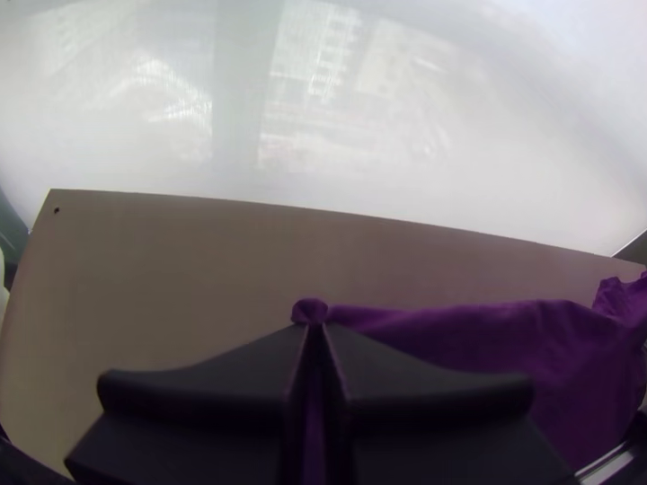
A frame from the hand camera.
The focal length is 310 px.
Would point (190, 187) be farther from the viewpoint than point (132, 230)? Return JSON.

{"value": true}

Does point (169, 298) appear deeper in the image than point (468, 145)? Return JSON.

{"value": false}

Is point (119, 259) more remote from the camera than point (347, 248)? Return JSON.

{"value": false}

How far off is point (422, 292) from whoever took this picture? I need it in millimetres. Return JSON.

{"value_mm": 266}

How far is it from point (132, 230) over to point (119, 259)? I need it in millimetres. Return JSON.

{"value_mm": 29}

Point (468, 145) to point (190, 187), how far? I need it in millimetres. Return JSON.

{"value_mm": 482}

